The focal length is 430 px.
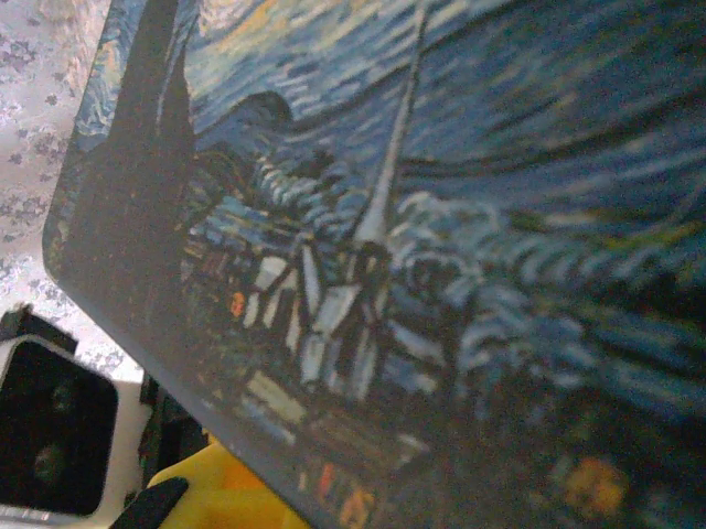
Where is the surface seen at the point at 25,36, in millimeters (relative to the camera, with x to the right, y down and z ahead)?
(-390, -270, 507)

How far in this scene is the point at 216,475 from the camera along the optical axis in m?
0.065

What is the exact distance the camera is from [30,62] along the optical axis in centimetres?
51.2

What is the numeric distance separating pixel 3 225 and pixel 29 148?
0.098 meters

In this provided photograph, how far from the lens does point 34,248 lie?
0.534m

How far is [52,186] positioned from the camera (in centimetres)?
54.1

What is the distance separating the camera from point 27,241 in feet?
1.732

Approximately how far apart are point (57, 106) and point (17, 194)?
0.121 metres

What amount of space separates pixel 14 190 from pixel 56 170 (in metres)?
0.051

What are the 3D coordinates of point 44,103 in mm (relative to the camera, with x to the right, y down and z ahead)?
(-382, -198, 525)

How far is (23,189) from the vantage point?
1.710 feet

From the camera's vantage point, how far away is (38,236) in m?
0.535

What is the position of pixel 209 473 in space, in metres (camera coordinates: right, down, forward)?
(-0.022, 0.032, 0.065)

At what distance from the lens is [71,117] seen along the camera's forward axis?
1.785 feet

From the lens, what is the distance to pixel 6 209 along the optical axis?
1.680 ft
